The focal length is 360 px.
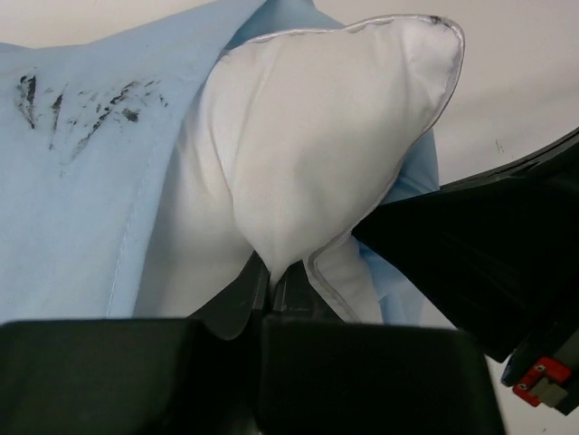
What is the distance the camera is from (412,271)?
0.484 feet

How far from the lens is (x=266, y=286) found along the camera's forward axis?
4.23 inches

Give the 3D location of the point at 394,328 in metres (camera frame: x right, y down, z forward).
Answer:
(0.010, 0.010, 0.034)

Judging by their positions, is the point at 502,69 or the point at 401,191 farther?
the point at 502,69

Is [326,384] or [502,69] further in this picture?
[502,69]

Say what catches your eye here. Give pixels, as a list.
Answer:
- pillow [308,136]

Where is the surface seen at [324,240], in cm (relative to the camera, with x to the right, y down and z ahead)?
(1.3, 0.7, 13.0)

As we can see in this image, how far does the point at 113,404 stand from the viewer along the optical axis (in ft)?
0.097

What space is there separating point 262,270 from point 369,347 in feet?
0.289

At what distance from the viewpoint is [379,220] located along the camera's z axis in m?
0.150

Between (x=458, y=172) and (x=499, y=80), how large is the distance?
10.2 cm

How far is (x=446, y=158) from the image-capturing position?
34.5cm

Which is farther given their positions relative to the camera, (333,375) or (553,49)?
(553,49)

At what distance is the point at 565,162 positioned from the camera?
0.312ft

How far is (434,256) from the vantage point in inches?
5.46

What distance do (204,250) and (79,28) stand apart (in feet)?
1.062

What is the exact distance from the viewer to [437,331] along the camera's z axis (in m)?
0.034

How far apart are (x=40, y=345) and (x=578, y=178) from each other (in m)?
0.122
